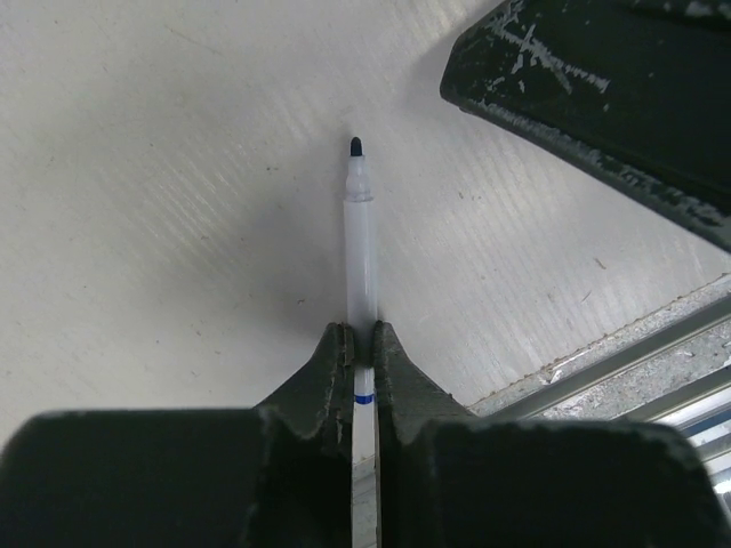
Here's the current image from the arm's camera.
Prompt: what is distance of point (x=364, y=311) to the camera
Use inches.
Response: Point (x=364, y=311) sits about 5.7 inches away.

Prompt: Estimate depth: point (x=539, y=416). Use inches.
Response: It's about 6.8 inches away.

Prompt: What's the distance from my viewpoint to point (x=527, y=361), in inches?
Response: Around 6.2 inches.

